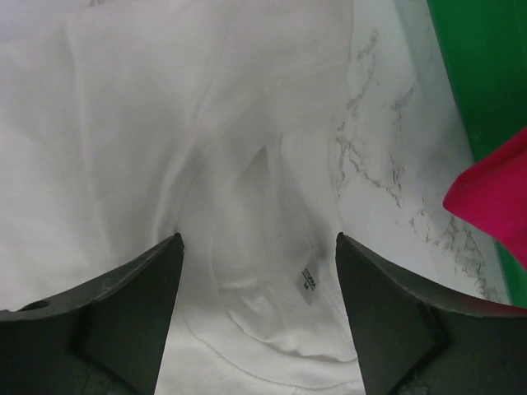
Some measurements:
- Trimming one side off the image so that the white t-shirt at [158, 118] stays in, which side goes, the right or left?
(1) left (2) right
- (2)
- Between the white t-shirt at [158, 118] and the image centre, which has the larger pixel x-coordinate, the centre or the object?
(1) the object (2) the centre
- (2)
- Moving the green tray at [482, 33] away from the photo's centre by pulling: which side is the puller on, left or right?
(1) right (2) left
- (1)
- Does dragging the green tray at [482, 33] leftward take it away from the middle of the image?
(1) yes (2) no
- (2)
